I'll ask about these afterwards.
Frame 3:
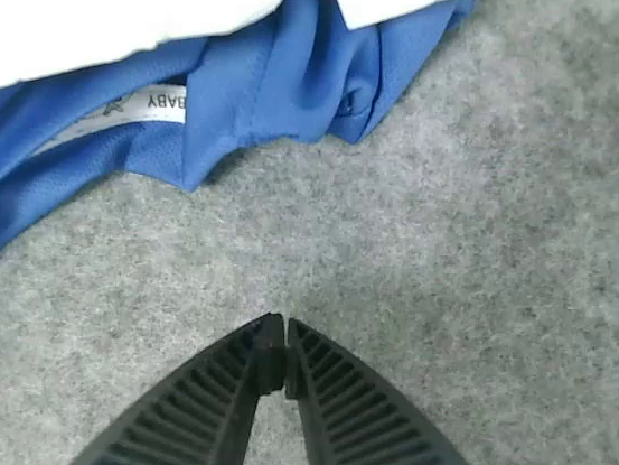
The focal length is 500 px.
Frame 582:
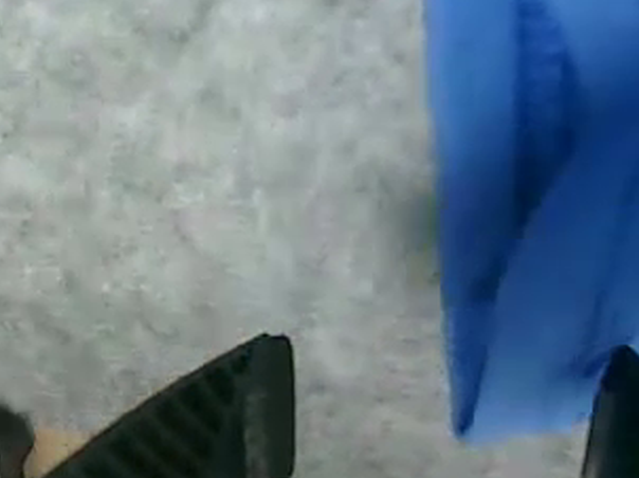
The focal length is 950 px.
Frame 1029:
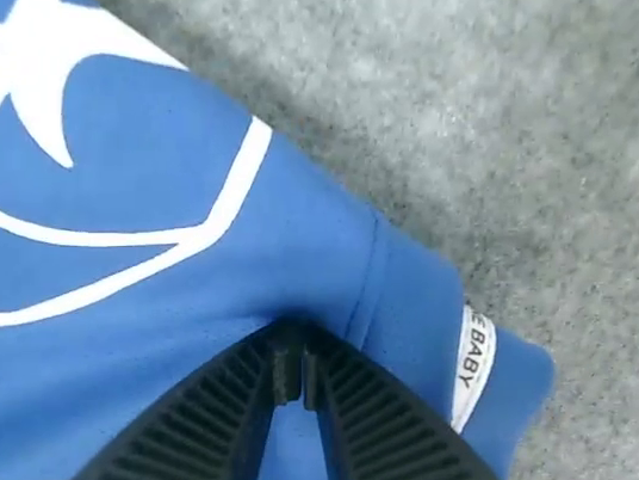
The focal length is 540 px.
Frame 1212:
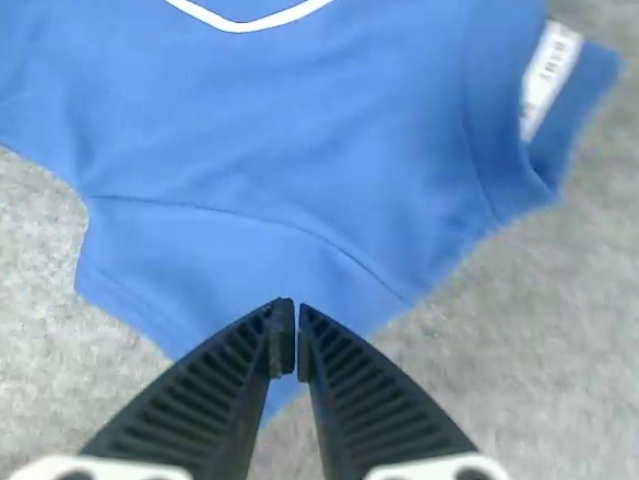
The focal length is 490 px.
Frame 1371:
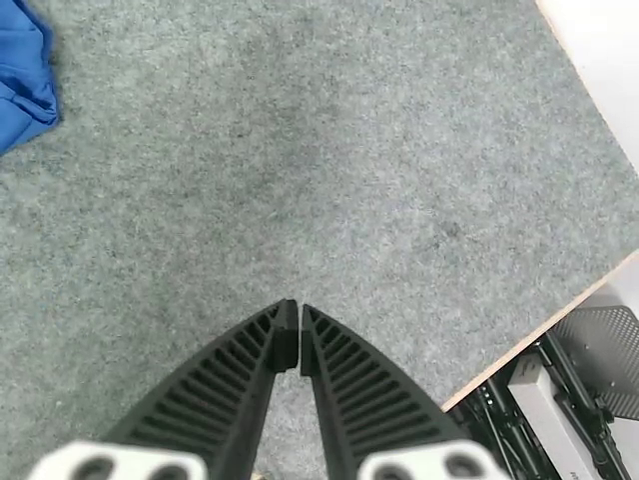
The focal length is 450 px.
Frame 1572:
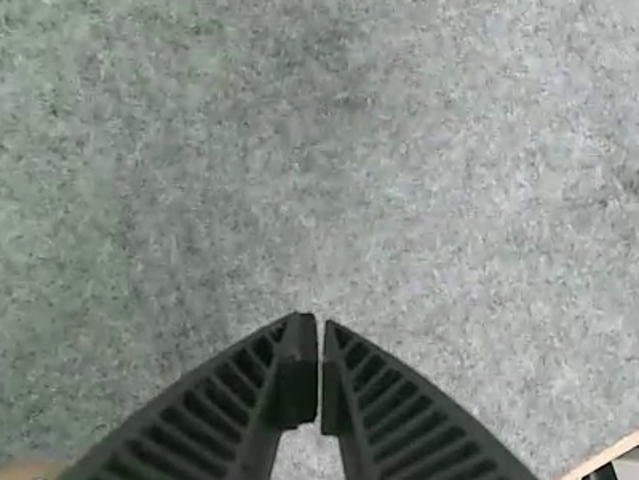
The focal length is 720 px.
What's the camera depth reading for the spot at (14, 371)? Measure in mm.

240

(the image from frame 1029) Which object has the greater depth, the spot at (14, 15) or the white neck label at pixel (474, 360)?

white neck label at pixel (474, 360)

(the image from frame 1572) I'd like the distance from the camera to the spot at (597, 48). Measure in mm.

305

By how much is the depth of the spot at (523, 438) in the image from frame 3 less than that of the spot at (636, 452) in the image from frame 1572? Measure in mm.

832

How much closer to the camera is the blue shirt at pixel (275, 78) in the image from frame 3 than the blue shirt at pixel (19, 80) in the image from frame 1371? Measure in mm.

141

